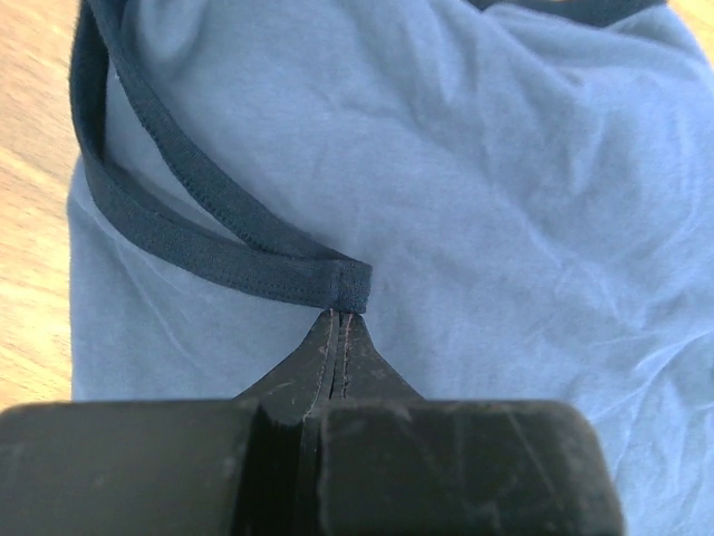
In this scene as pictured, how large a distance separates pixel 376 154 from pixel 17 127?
12.5cm

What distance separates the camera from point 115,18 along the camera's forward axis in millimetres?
141

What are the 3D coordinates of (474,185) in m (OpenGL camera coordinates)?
(0.045, 0.035, -0.171)

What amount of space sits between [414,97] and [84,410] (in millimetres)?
149

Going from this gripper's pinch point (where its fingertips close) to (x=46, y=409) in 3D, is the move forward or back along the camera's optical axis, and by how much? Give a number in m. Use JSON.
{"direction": "back", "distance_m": 0.116}

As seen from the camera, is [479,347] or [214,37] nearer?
[214,37]

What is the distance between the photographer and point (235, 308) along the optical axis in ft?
0.57

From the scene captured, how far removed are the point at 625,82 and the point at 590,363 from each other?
0.393ft

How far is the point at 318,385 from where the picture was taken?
3.34 inches

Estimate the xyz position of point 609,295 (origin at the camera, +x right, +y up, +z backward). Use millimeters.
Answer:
(107, -9, -186)

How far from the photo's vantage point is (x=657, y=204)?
6.66 inches

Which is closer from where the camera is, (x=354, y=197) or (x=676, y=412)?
(x=354, y=197)

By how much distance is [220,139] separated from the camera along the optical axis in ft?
0.52

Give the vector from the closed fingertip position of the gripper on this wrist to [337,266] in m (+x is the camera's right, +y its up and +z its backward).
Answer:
(-0.003, 0.019, -0.016)

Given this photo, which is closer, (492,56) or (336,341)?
(336,341)

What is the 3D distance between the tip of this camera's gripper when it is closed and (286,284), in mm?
31

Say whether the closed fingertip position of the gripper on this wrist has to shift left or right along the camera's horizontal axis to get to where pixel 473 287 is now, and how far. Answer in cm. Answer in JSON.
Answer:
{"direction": "right", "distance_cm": 5.3}

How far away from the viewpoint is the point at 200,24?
0.476 ft

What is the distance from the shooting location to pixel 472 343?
191mm

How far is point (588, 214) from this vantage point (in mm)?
172

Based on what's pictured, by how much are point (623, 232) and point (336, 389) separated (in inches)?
5.87

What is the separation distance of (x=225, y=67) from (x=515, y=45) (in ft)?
0.33

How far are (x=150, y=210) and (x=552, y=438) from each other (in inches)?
6.22

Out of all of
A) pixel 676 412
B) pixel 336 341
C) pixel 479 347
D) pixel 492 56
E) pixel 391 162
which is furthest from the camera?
pixel 676 412

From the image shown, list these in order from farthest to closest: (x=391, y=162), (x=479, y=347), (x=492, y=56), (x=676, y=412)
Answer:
(x=676, y=412) > (x=479, y=347) > (x=391, y=162) > (x=492, y=56)

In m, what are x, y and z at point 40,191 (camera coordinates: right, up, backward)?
(-0.114, 0.029, -0.154)

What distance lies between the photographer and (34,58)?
0.14 m
